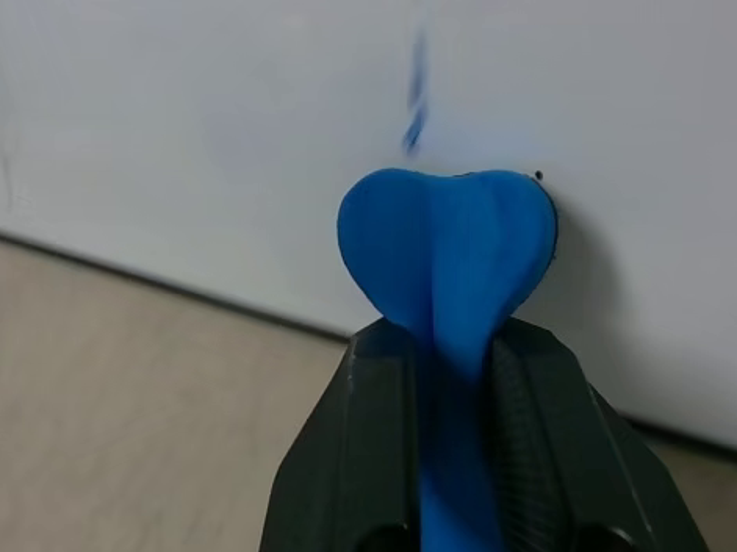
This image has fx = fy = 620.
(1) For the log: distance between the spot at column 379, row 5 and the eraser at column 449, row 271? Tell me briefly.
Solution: Just about 4.2 centimeters.
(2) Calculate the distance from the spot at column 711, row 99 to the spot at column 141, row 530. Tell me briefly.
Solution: Looks like 13.6 centimeters.
